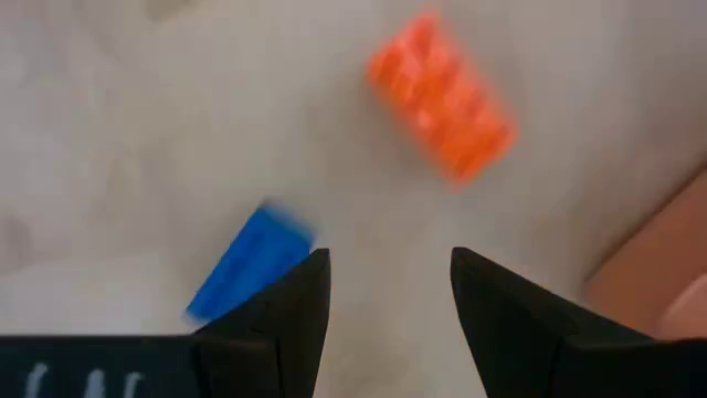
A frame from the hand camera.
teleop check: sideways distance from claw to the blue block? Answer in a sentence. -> Seen from the wrist camera, the blue block is offset from the fingertips by 2 in left.
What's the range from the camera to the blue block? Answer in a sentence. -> Seen from the camera, the blue block lies at a depth of 6 in.
